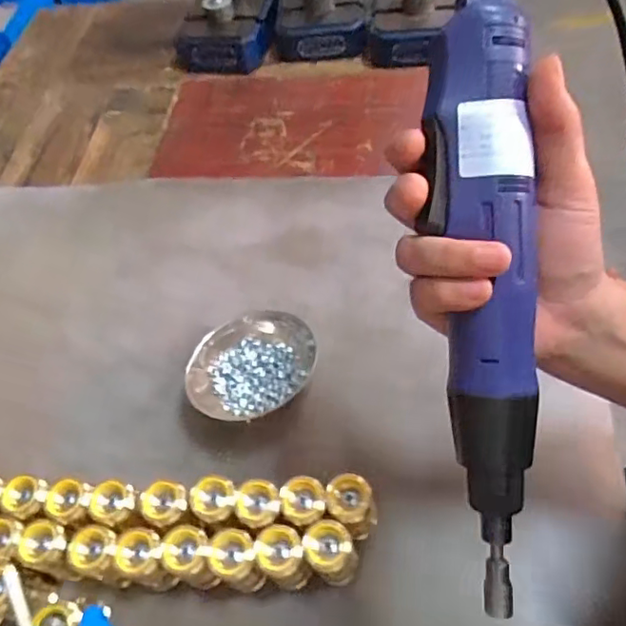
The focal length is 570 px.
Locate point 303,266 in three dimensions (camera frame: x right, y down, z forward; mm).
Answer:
(-9, -46, 576)

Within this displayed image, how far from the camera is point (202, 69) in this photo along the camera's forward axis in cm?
79.8

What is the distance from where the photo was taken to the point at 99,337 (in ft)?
1.837

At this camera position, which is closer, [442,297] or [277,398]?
[442,297]

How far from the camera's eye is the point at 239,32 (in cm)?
76.0

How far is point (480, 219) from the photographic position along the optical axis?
237 mm

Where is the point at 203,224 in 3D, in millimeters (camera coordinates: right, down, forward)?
(-118, -95, 616)

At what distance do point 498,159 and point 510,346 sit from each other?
3.05 inches

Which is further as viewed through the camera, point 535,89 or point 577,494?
point 577,494

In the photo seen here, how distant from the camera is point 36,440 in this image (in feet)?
1.697

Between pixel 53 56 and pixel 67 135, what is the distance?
0.540 ft

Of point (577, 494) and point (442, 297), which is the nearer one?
point (442, 297)

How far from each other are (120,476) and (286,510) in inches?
7.42

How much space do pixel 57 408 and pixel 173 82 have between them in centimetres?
50.9

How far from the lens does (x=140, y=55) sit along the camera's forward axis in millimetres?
837

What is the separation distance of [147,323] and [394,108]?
371 millimetres

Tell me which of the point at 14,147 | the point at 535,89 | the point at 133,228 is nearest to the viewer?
the point at 535,89

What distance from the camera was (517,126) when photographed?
23.2cm

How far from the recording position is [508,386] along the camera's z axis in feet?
0.788

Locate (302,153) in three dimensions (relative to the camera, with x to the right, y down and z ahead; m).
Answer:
(-0.013, -0.186, 0.670)

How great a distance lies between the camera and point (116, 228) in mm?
628

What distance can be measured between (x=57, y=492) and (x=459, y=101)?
367 millimetres

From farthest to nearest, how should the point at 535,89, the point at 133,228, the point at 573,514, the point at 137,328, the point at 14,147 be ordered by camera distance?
the point at 14,147
the point at 133,228
the point at 137,328
the point at 573,514
the point at 535,89
